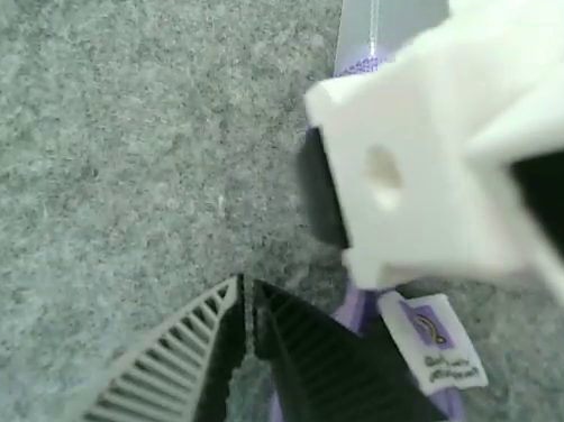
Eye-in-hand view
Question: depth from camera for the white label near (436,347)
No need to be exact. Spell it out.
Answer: one hundred thirty millimetres

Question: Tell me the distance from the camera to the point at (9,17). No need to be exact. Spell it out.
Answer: one hundred seventy-one millimetres

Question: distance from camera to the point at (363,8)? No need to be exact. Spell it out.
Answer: one hundred ninety-three millimetres

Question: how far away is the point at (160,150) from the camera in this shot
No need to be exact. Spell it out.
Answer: one hundred sixty-six millimetres

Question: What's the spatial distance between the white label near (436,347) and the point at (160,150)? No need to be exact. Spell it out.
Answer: one hundred three millimetres

